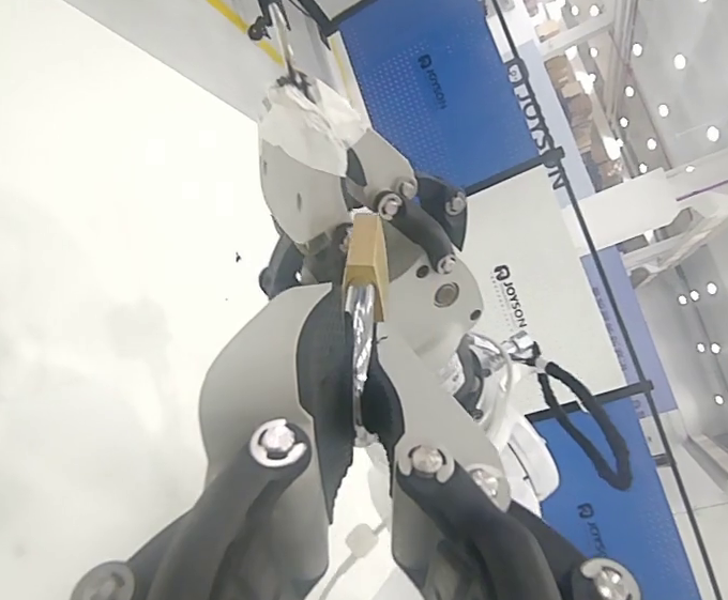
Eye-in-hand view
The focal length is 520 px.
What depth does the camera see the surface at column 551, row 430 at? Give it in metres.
approximately 3.003 m
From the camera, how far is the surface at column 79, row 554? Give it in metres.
approximately 0.275 m
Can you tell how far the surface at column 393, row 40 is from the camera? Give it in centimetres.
approximately 354.8 cm
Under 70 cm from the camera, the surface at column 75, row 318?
yes
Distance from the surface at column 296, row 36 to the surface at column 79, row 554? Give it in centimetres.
approximately 344.5 cm
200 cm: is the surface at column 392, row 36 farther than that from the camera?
yes
